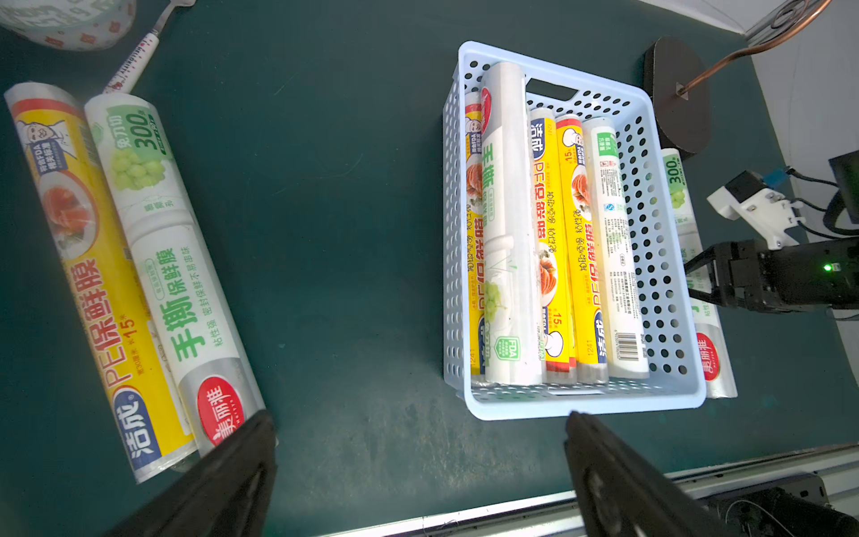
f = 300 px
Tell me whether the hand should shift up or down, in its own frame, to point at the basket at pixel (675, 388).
You'd move down.

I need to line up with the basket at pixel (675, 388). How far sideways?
Probably 256 mm right.

